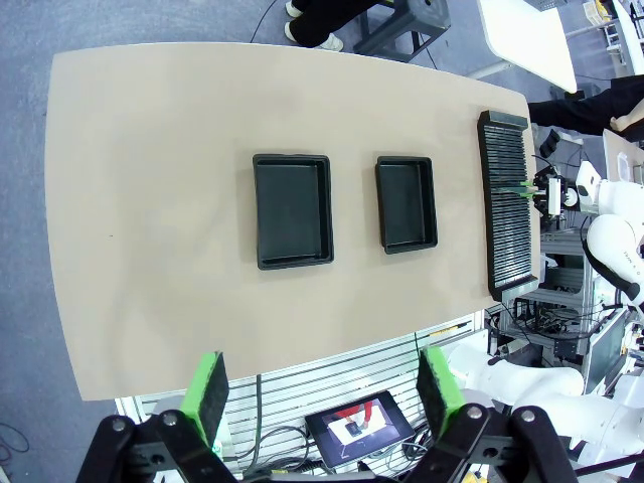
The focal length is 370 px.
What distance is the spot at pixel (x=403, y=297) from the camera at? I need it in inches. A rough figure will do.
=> 30 inches.
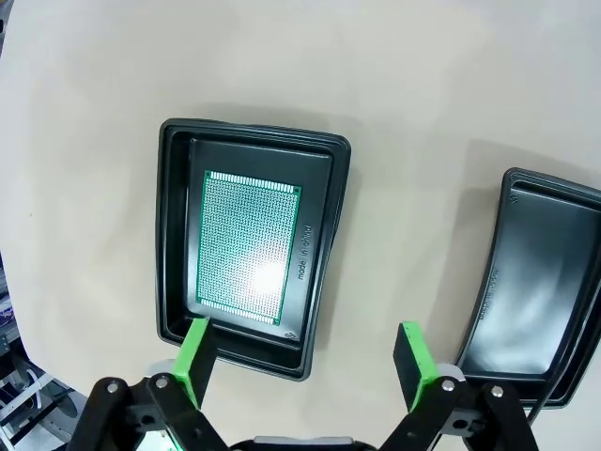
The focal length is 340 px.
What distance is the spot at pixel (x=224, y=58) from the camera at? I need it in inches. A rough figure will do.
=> 9 inches.
